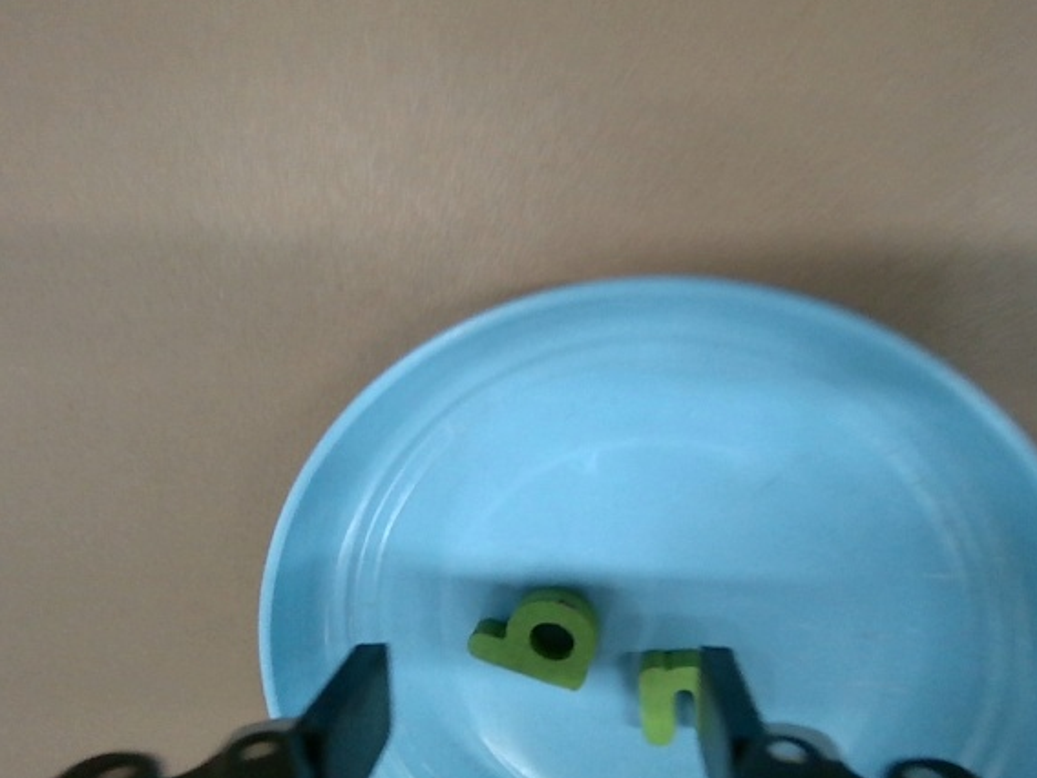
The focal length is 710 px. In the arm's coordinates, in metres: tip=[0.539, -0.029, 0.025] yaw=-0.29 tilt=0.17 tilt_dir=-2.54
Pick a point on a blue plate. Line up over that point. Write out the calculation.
Blue plate: at (818, 444)
Spot straight below the gripper: (554, 656)
Offset right in the picture ≈ 0.065 m
Offset up in the picture ≈ 0.056 m
Picture right, in the arm's axes = (cos(yaw), sin(yaw)) = (cos(-0.29), sin(-0.29)) = (0.958, -0.286)
Picture up, in the arm's axes = (-sin(yaw), cos(yaw)) = (0.286, 0.958)
Move = offset right · picture right + offset up · picture up = 0.065 · (0.958, -0.286) + 0.056 · (0.286, 0.958) = (0.078, 0.035) m
New position = tip + move = (0.539, -0.029) + (0.078, 0.035) = (0.617, 0.006) m
Distance to move = √(0.078² + 0.035²) = 0.085 m
Already lined up (within 0.02 m)? 0.085 ≥ 0.02, so no
